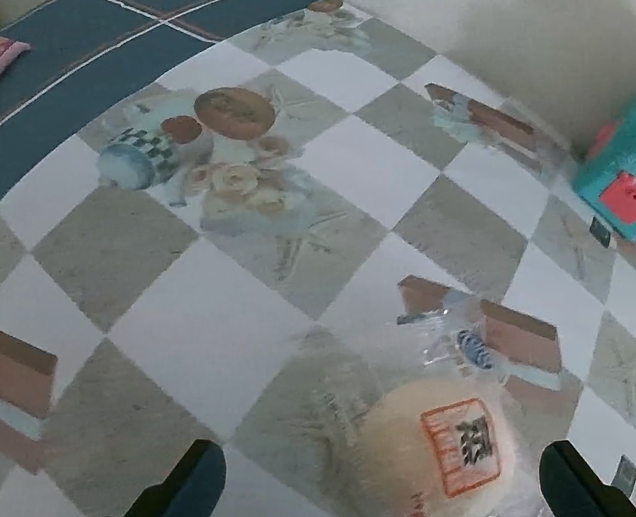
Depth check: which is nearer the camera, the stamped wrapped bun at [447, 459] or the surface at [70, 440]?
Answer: The stamped wrapped bun at [447, 459] is closer.
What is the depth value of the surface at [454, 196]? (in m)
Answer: I'd say 0.218 m.
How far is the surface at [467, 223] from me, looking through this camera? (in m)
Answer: 0.210 m, roughly.
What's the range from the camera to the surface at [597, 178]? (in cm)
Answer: About 23.0 cm from the camera.
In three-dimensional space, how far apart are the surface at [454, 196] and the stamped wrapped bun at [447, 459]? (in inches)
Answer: About 6.1 in, straight-line.
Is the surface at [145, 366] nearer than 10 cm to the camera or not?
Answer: no
